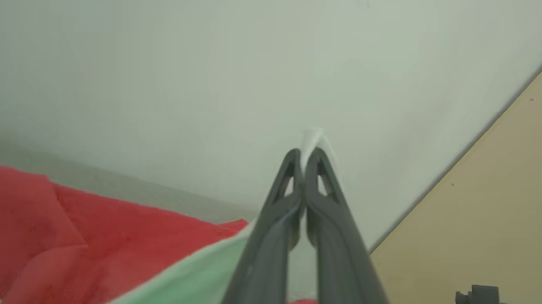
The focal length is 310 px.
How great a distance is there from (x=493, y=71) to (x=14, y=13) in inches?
43.67

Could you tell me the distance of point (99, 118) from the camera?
535 millimetres

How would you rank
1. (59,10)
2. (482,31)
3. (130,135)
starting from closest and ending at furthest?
(59,10), (130,135), (482,31)

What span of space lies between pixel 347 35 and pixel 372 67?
0.117 meters

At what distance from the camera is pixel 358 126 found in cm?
77.7

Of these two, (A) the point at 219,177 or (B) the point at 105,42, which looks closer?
(B) the point at 105,42

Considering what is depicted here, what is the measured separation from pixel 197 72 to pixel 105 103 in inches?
6.40

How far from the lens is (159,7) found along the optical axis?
49.5cm

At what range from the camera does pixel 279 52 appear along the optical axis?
0.620 metres

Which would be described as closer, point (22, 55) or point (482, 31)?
point (22, 55)

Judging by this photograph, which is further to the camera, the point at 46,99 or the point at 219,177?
the point at 219,177

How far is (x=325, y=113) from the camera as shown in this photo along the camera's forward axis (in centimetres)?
74.6

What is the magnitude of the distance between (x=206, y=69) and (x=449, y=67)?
2.292 ft

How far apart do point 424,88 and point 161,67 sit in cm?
69.8

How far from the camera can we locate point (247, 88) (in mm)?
634

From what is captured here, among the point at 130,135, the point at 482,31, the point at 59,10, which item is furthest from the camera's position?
the point at 482,31

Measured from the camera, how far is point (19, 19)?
16.70 inches

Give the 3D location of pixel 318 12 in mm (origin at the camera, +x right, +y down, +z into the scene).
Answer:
(96, -283, 607)

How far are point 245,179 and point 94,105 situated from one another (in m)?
0.357

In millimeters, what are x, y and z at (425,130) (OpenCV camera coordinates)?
(473, -67, 894)

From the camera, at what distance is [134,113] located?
0.559 m

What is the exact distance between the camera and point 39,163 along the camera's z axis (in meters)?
0.524

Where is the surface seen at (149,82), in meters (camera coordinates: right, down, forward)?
(-0.209, -0.121, 0.543)
